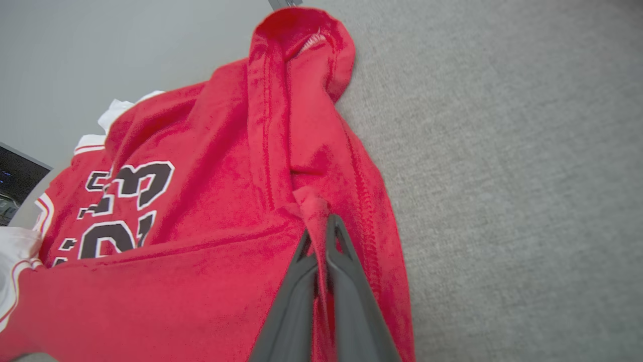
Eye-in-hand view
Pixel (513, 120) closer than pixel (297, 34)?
yes
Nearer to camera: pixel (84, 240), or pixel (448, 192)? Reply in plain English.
Pixel (448, 192), it seems.
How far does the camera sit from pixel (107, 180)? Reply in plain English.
About 0.216 m.
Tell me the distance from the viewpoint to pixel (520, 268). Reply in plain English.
Roughly 0.095 m.
